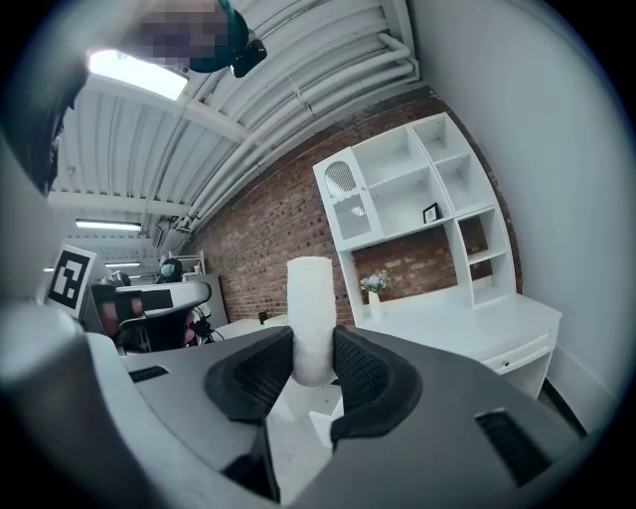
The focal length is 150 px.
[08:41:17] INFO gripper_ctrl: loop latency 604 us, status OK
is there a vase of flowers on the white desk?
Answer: Yes, there's a vase with flowers on the desk.
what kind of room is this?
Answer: An office or workshop space
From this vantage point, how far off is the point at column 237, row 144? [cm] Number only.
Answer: 148
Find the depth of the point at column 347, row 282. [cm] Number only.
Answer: 90
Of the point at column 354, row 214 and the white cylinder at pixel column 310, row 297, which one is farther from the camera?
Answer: point at column 354, row 214
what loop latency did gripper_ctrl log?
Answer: 604 us
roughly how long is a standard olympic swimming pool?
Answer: 50 metres
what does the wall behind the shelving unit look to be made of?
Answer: Red-brown brick
